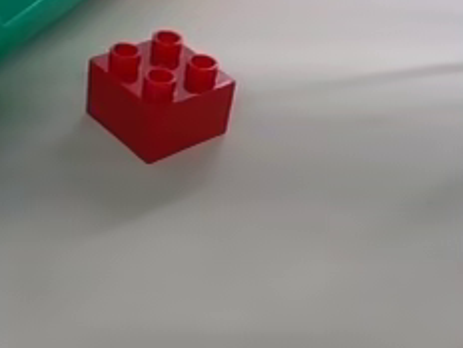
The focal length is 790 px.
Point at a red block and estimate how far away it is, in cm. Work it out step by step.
Pixel: (162, 95)
Edges: (95, 119), (217, 69)
Size in the image = √((217 − 95)² + (119 − 69)²) = 132 px
True size ≈ 3.8 cm
Depth = focal length × true size ÷ size in the image = 790 × 3.8 ÷ 132 = 22.7 cm
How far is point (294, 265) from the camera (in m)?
0.196
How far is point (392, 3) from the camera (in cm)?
31.3
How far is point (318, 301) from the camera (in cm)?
18.8
